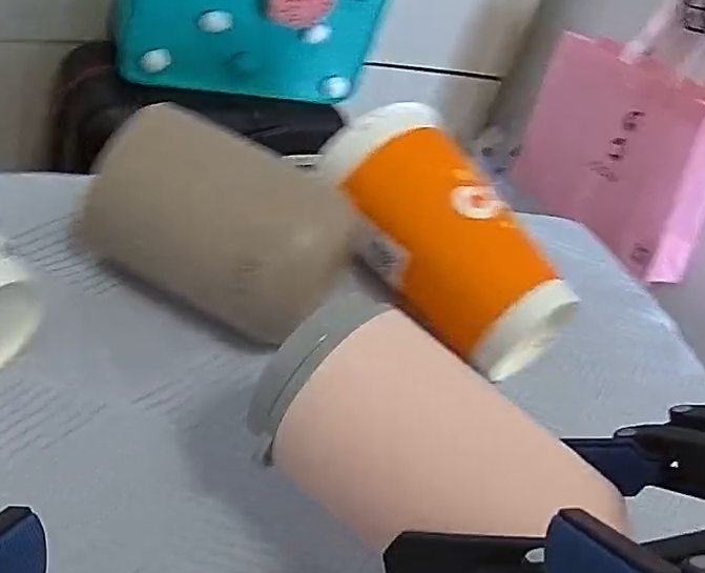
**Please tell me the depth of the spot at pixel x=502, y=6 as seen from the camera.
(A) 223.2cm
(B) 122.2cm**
B

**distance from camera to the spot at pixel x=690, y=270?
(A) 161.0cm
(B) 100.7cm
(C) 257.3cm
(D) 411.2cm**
B

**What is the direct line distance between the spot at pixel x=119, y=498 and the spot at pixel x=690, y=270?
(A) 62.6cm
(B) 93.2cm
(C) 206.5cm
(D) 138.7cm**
B

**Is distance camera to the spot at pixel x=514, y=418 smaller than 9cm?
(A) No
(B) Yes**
A

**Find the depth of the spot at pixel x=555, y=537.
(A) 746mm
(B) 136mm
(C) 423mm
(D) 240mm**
B

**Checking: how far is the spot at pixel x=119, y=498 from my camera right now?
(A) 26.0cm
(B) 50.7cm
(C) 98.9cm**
A

